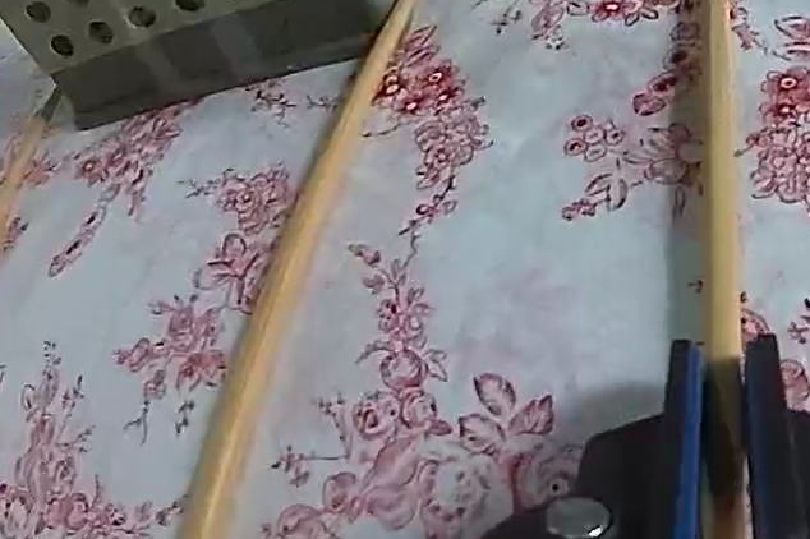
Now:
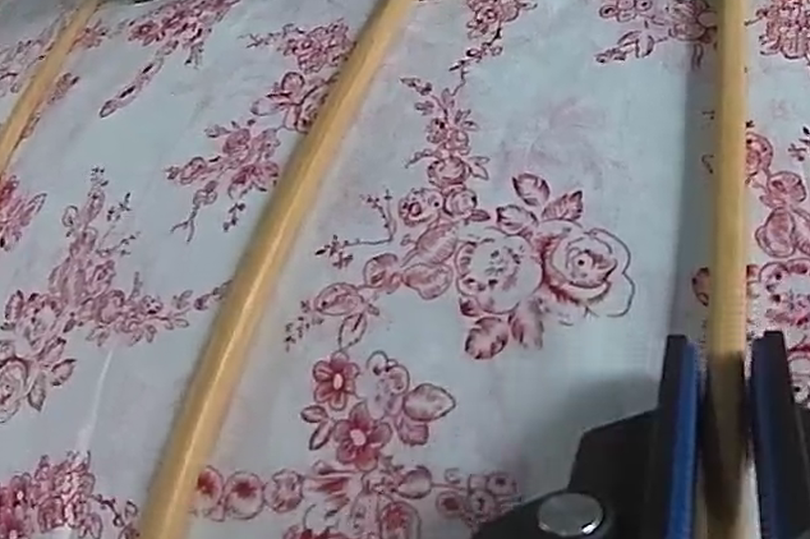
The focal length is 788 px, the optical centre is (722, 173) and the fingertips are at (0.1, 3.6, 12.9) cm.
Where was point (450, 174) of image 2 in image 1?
[405, 373]
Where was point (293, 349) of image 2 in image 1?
out of view
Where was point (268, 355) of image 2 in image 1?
out of view
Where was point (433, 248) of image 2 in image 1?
[394, 468]
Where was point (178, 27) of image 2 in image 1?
[120, 166]
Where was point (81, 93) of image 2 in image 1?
[30, 244]
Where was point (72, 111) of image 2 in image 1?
[23, 266]
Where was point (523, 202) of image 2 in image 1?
[487, 410]
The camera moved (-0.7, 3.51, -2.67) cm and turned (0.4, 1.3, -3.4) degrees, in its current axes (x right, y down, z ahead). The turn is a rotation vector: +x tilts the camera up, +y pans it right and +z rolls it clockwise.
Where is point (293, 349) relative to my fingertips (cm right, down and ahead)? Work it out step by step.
Match in image 1: out of view, so can't triangulate
Estimated depth ~ 13.6 cm
Right of the camera ~ -8.5 cm
Down from the camera ~ 3.5 cm
Offset = (right, down, depth) - fingertips = (-8.5, 3.5, 13.6) - (0.1, 3.6, 12.9) = (-8.6, -0.1, 0.7) cm
Between the fingers? no
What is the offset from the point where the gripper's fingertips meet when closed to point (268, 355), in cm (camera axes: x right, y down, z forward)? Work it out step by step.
Match in image 1: out of view, so can't triangulate
Estimated depth ~ 13.4 cm
Right of the camera ~ -9.0 cm
Down from the camera ~ 3.6 cm
Offset = (right, down, depth) - fingertips = (-9.0, 3.6, 13.4) - (0.1, 3.6, 12.9) = (-9.1, 0.0, 0.5) cm
Between the fingers? no
